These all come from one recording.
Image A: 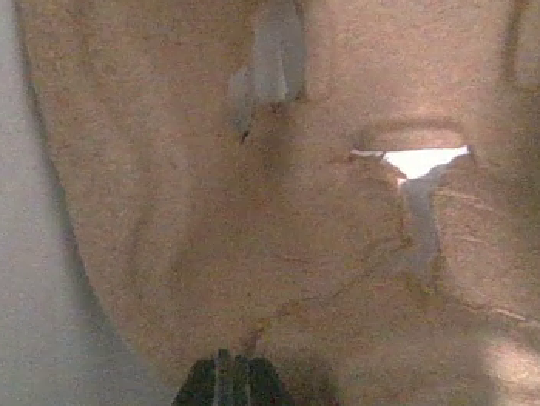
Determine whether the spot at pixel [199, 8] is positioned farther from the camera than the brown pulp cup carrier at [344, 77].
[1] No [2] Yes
[1] No
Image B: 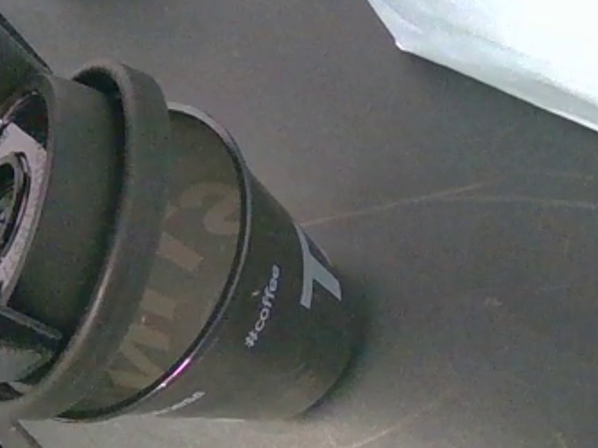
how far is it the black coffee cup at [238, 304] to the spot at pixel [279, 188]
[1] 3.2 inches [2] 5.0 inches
[2] 5.0 inches
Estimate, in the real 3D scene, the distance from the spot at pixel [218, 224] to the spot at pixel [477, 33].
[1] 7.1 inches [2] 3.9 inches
[2] 3.9 inches
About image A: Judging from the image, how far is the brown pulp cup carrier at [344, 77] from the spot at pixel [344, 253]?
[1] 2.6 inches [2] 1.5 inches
[2] 1.5 inches
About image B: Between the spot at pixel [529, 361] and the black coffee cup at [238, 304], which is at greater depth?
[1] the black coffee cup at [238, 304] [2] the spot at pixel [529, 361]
[2] the spot at pixel [529, 361]
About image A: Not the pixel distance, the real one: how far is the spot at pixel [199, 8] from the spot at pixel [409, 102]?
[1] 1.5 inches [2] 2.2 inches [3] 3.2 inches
[2] 2.2 inches
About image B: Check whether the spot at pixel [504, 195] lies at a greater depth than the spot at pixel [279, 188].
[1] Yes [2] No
[2] No
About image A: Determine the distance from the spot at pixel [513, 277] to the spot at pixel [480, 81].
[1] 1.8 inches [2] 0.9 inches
[1] 1.8 inches
